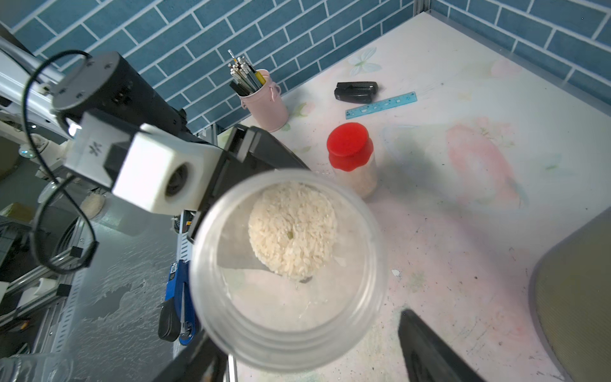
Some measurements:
The spot at [500, 187] has a depth from the camera of 13.8 inches.
Judging by eye, the spot at [376, 46] is 24.7 inches from the camera.
The z-distance from the camera to the spot at [387, 348] is 12.1 inches.
The 3D distance between the spot at [208, 98] and the spot at [423, 302] comes to 29.0 inches.
The spot at [423, 302] is at a depth of 12.5 inches.
Of the spot at [208, 98] and the spot at [420, 133], the shallower in depth is the spot at [420, 133].
